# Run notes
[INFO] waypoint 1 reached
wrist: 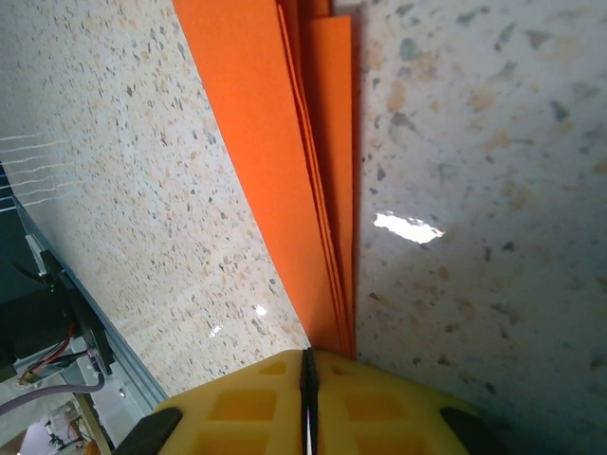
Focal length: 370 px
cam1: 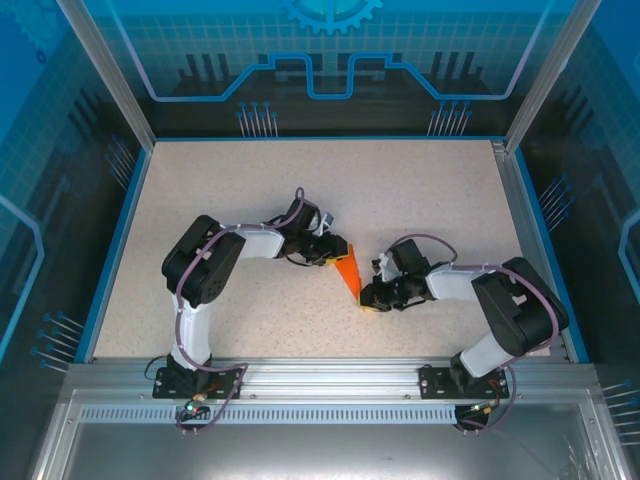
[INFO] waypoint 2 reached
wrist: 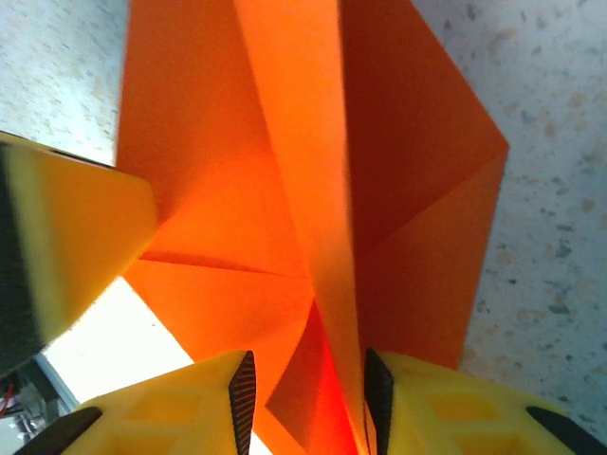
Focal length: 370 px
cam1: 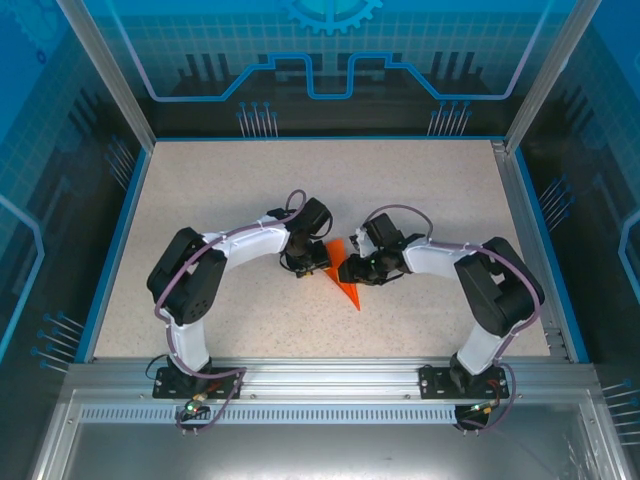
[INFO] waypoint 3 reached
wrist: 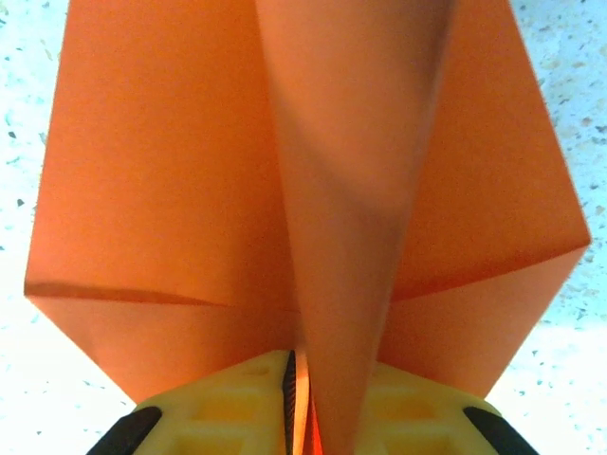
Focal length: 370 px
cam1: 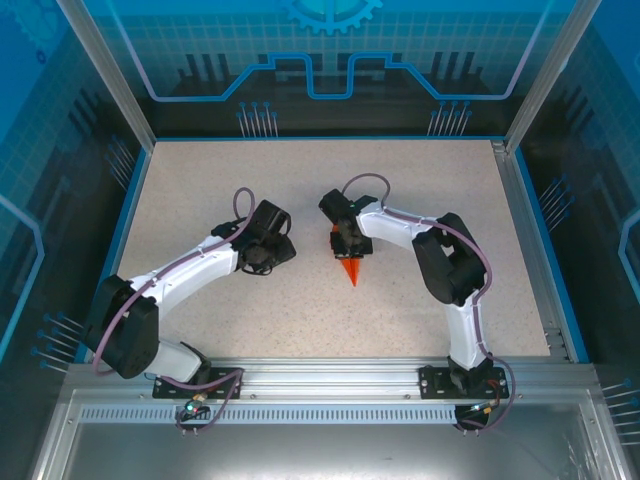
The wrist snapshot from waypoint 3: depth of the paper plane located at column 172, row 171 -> 3.1 inches
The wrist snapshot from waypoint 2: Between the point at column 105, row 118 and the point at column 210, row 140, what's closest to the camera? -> the point at column 210, row 140
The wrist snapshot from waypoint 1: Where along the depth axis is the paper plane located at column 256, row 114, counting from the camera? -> 3.0 inches
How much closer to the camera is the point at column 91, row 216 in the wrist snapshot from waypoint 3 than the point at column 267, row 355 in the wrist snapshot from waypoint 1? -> 1.3 inches
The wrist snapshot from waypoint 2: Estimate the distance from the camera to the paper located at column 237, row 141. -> 3.9 inches
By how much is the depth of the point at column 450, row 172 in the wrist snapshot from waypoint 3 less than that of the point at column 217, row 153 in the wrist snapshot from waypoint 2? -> 0.9 inches
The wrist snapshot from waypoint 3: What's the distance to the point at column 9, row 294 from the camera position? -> 3.7 inches
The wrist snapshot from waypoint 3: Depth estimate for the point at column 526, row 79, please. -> 3.0 inches
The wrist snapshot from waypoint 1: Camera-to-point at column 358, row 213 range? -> 2.7 inches
